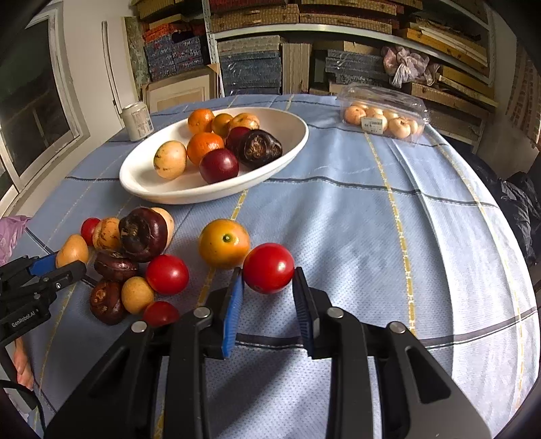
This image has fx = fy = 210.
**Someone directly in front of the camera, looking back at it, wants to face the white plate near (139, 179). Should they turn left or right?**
right

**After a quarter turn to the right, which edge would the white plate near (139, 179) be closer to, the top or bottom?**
top

